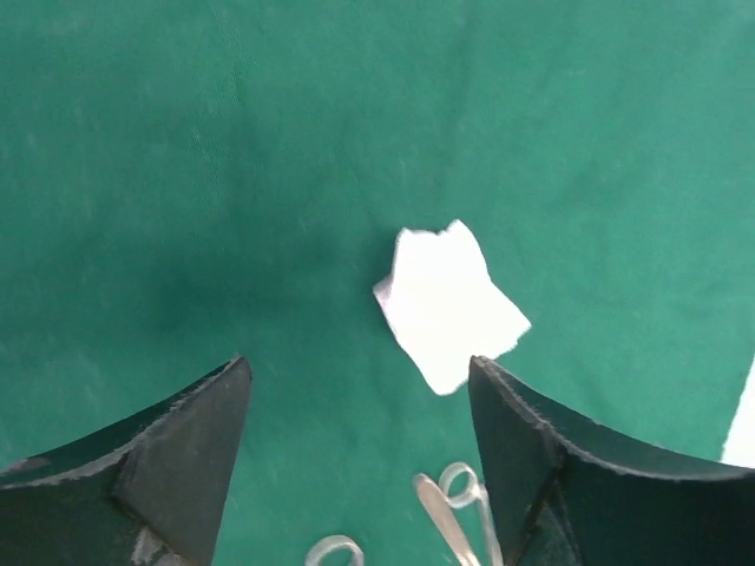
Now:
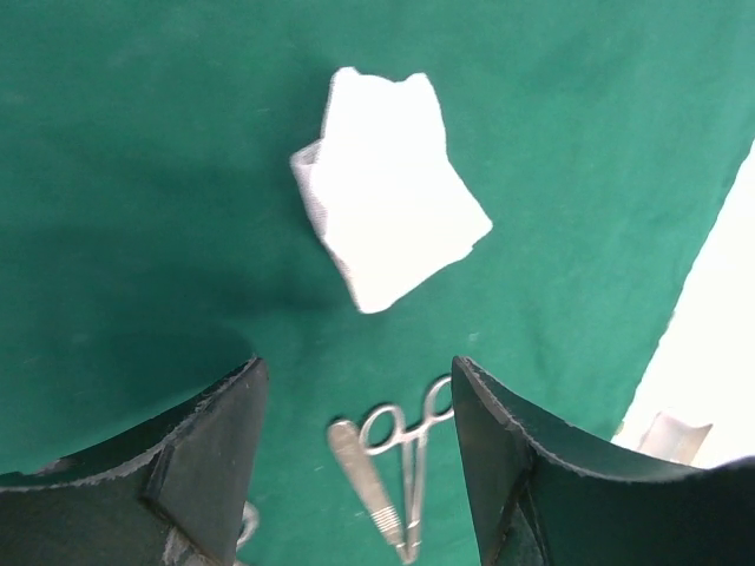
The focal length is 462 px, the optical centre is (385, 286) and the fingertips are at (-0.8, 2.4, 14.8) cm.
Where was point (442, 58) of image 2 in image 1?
[476, 208]
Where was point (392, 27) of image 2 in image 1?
[434, 197]
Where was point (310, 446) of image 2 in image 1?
[401, 497]
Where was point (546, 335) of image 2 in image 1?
[606, 399]
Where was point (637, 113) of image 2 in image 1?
[662, 209]
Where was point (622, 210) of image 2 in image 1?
[666, 285]
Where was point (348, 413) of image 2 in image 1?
[429, 470]
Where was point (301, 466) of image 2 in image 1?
[395, 514]
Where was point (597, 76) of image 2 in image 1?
[614, 190]
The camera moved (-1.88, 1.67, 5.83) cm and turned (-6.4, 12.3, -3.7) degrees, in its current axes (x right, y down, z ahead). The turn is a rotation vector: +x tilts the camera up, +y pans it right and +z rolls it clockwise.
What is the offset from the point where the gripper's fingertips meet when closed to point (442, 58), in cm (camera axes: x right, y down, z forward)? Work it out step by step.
Match in image 1: (476, 208)
Lens distortion: small
Corrected for the turn = (476, 208) rotated by (6.4, -12.3, 3.7) degrees = (383, 159)
Parallax in y = 159 - 58 = 101 px
Pixels from centre = 159 - 286 = -127 px
Depth = (focal length * move down - pixels from centre * move ahead) / parallax = (462 * 1.67 - (-127) * 5.83) / 101 = (771.54 - (-740.41)) / 101 = 1511.95 / 101 = 15.0 cm
Right of the camera = (x - centre x) * depth / focal length = (442 - 385) * 15.0 / 462 = 1.9 cm
Down from the camera = (y - centre y) * depth / focal length = (58 - 286) * 15.0 / 462 = -7.4 cm
From the fingertips = (right, down, depth) - fingertips = (1.9, -7.4, 15.0) - (-0.8, 2.4, 14.8) = (2.7, -9.8, 0.2) cm
Would the fingertips close on that exact spot? no
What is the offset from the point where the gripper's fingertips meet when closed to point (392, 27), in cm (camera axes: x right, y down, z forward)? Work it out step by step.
Match in image 1: (434, 197)
Lens distortion: small
Corrected for the turn = (434, 197) rotated by (6.4, -12.3, 3.7) degrees = (342, 142)
Parallax in y = 142 - 27 = 115 px
Pixels from centre = 142 - 286 = -144 px
Depth = (focal length * move down - pixels from centre * move ahead) / parallax = (462 * 1.67 - (-144) * 5.83) / 115 = (771.54 - (-839.52)) / 115 = 1611.06 / 115 = 14.0 cm
Right of the camera ≈ 0.2 cm
Down from the camera ≈ -8.0 cm
From the fingertips = (right, down, depth) - fingertips = (0.2, -8.0, 14.0) - (-0.8, 2.4, 14.8) = (1.0, -10.4, -0.8) cm
Would the fingertips close on that exact spot? no
